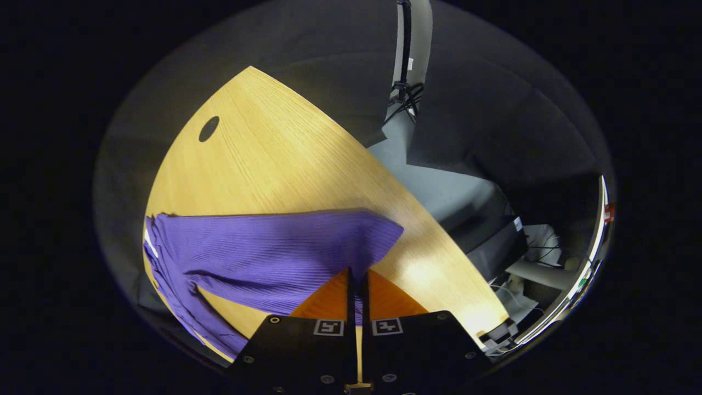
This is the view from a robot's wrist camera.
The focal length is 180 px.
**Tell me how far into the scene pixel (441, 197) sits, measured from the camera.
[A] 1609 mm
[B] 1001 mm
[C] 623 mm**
[B]

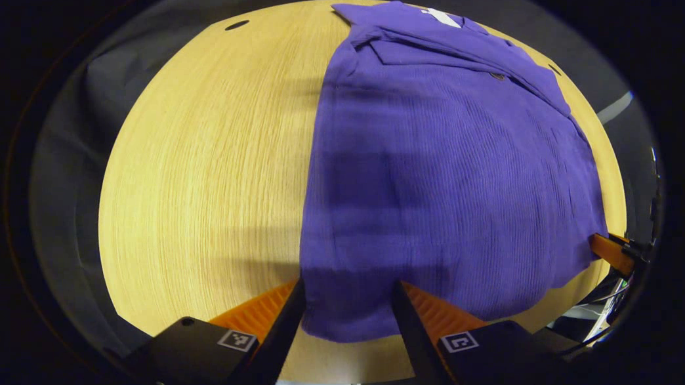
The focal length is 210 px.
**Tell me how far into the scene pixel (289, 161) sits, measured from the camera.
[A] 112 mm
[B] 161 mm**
[B]

